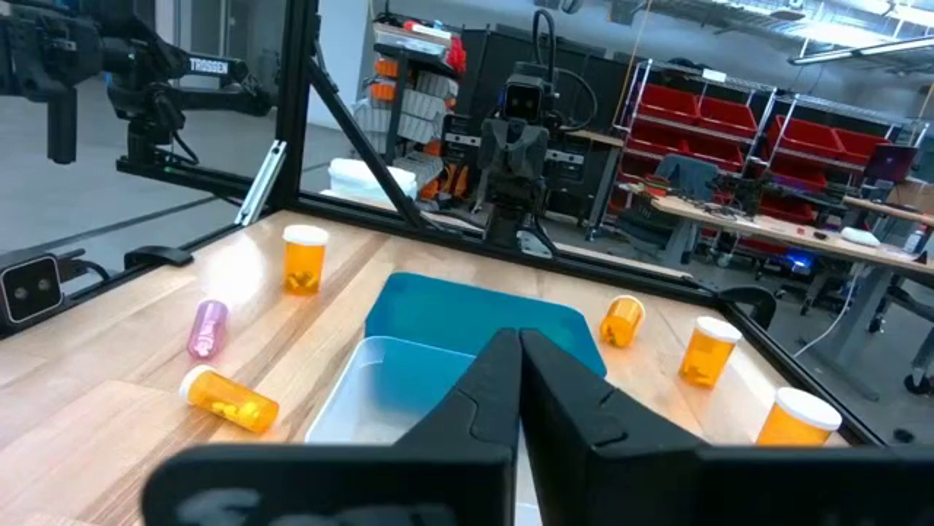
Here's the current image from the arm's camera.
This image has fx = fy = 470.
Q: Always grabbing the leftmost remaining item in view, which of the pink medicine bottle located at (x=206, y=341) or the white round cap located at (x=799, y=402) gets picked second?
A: the white round cap
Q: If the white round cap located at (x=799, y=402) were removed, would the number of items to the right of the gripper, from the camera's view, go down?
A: yes
